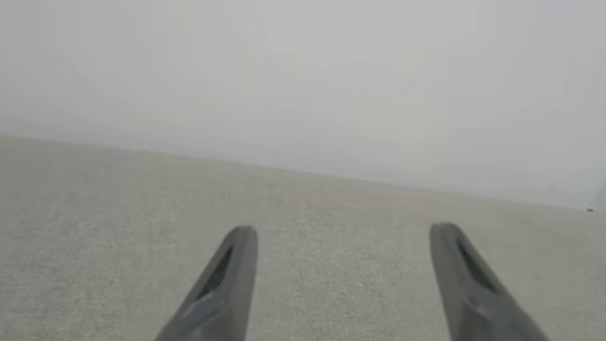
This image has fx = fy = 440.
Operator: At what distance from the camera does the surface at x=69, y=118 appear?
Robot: I'd estimate 523 mm.
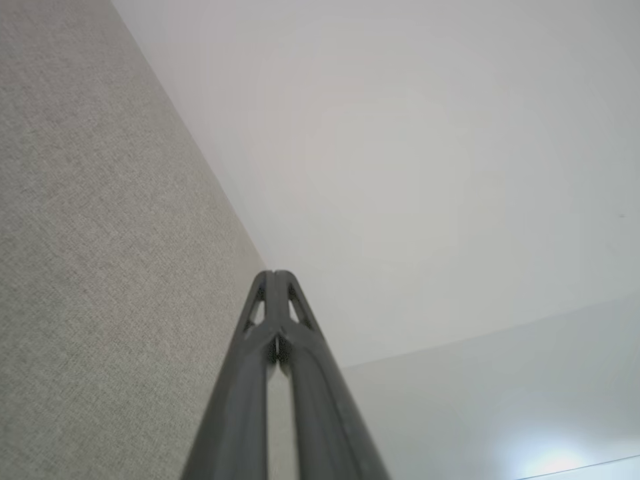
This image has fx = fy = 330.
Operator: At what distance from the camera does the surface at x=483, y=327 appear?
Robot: I'd estimate 794 mm.
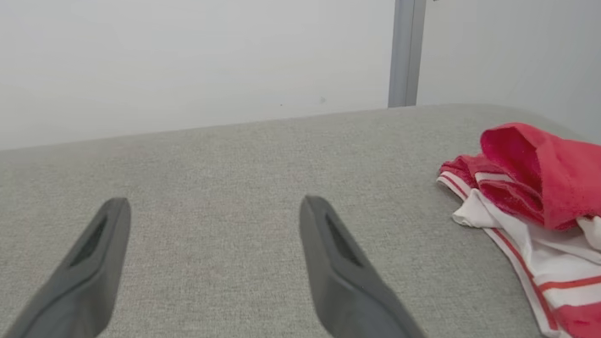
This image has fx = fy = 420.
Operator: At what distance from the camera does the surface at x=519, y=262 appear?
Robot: I'd estimate 287 mm.
